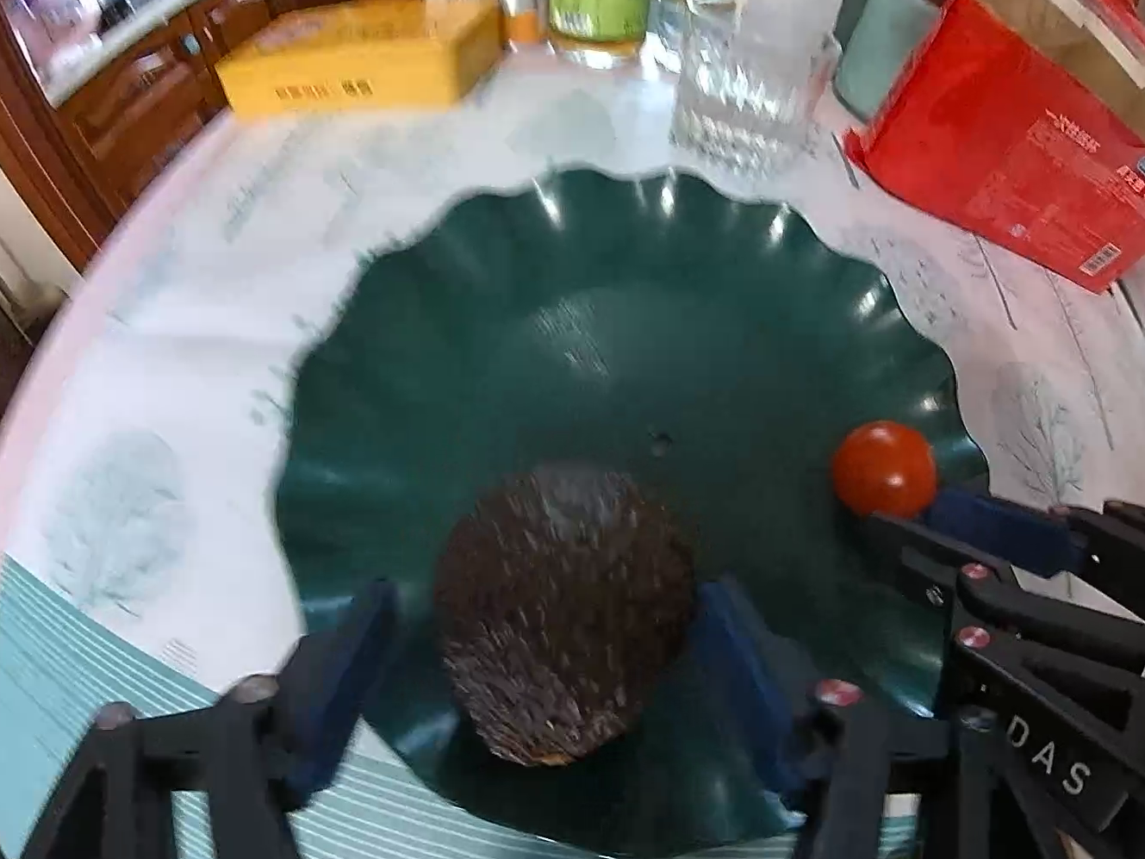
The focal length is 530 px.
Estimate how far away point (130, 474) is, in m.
0.173
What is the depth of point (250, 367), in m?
0.192
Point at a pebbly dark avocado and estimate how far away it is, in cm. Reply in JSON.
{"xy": [565, 590], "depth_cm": 10.0}
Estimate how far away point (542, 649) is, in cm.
9.8
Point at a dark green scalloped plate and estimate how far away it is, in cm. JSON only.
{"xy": [661, 330], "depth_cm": 19.0}
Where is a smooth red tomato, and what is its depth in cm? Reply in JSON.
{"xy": [880, 466], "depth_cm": 14.3}
